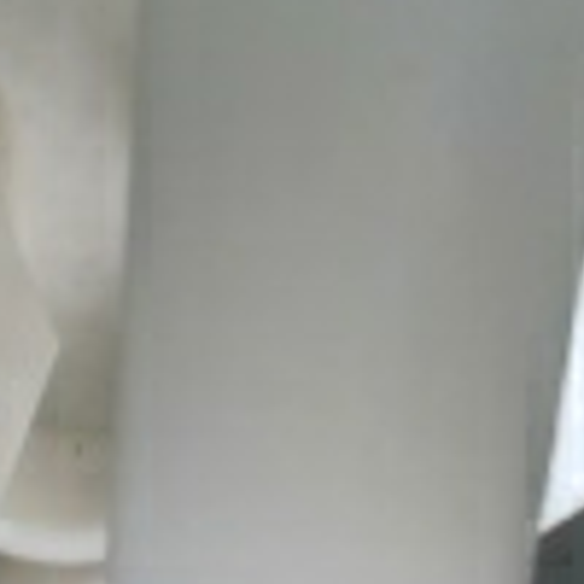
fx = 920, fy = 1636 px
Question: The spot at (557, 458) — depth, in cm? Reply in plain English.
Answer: The distance between the lens and the spot at (557, 458) is 15.8 centimeters.

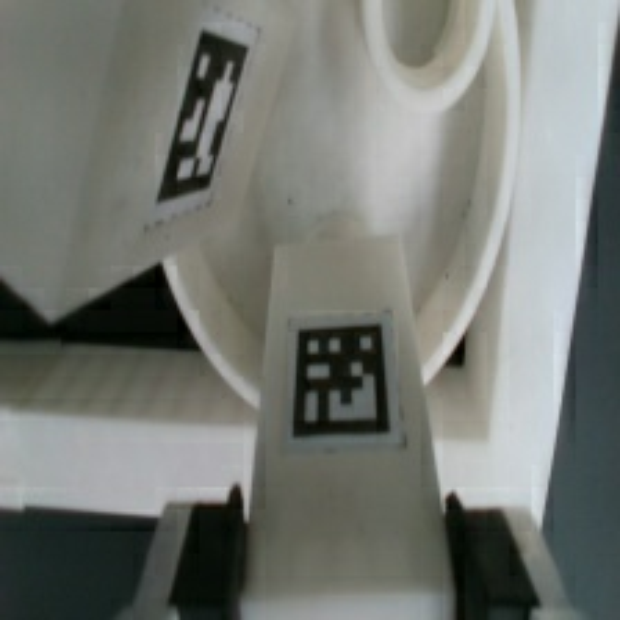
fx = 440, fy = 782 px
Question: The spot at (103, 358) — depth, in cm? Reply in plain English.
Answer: The distance between the lens and the spot at (103, 358) is 15.4 centimeters.

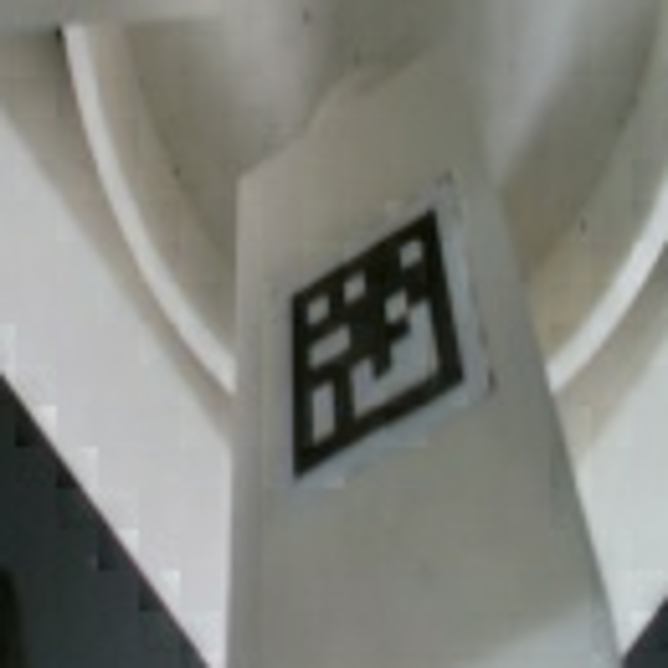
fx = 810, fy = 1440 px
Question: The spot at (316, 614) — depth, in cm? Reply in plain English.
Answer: The distance between the lens and the spot at (316, 614) is 8.2 centimeters.

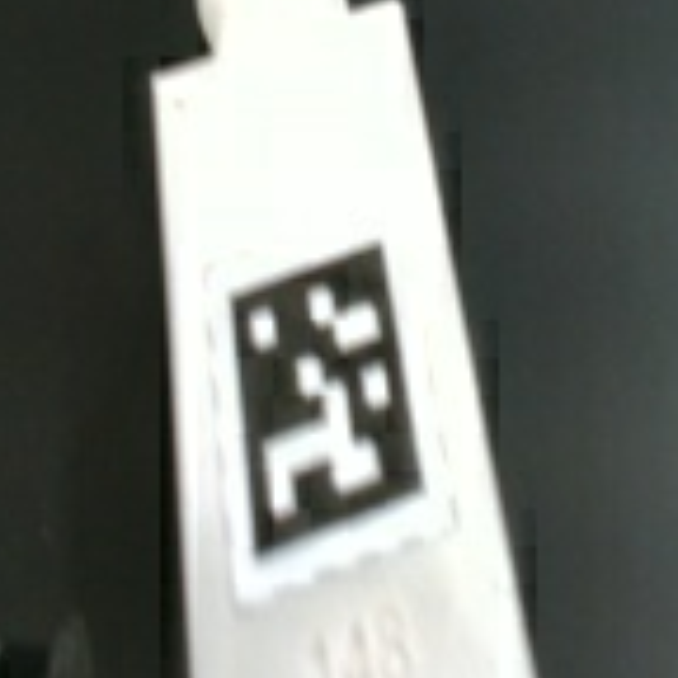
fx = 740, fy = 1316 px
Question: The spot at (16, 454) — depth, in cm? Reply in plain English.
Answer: The distance between the lens and the spot at (16, 454) is 12.7 centimeters.

